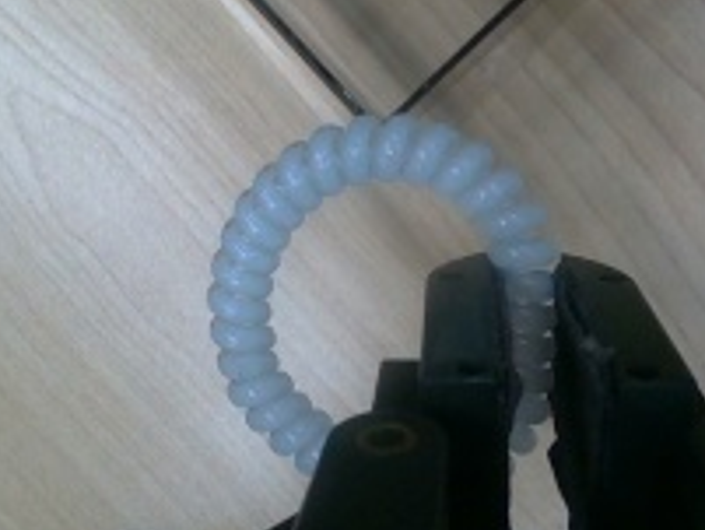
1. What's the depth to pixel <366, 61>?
18.2 cm
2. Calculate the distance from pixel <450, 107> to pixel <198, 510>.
11.8 cm
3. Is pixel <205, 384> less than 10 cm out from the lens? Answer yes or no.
no
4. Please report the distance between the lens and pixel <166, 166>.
18.9 cm
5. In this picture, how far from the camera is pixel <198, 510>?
19.6 cm
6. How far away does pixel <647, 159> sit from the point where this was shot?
17.8 cm
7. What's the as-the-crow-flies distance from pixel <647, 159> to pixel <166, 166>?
11.5 cm
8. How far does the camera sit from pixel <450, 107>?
18.1 cm
